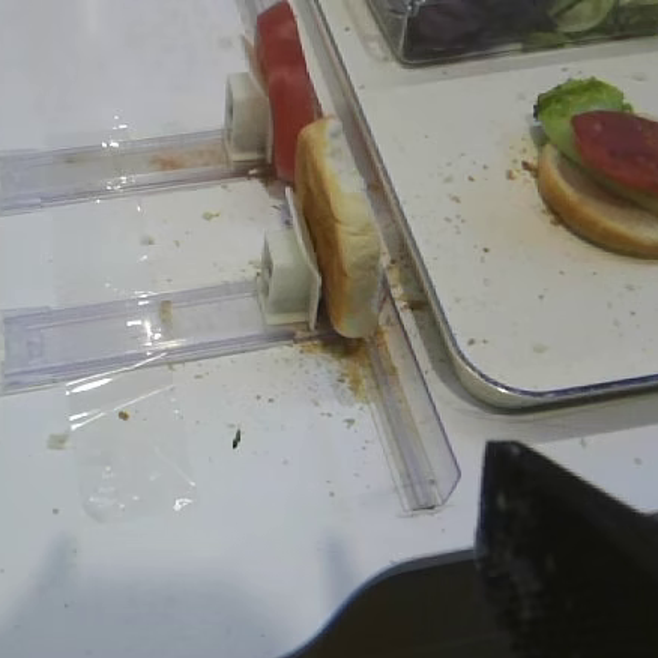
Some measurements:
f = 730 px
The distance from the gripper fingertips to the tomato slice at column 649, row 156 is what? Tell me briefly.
Looks like 309 mm.
